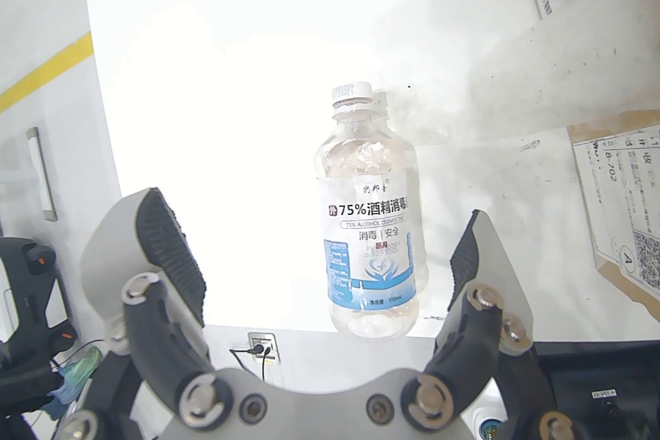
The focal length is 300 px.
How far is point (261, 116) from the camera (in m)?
0.28
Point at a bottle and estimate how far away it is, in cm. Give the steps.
Pixel: (377, 270)
Edge pixels: (358, 81), (383, 337)
Apparent size = sqrt((383 - 358)^2 + (337 - 81)^2) = 257 px
Actual size: about 17.3 cm
Depth = focal length * actual size / apparent size = 300 * 17.3 / 257 = 20.2 cm
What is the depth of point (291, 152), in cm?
27.1
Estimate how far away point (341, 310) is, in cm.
20.8
